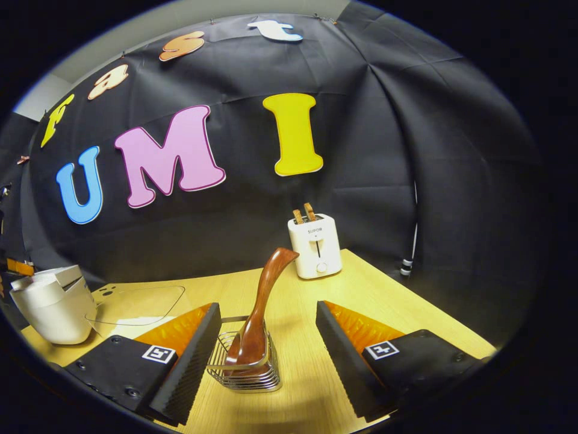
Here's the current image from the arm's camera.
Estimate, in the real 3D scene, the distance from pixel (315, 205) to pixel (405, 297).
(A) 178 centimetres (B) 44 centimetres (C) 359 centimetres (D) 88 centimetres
B
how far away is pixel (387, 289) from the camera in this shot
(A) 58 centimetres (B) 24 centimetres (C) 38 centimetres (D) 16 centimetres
C
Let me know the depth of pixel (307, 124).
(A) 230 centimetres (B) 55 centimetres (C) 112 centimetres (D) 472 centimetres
B
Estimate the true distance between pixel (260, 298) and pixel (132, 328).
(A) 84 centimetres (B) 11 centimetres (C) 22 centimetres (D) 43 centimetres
D
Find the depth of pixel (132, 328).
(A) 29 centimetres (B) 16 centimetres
A
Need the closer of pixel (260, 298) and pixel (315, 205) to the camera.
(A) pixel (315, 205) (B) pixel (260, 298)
B
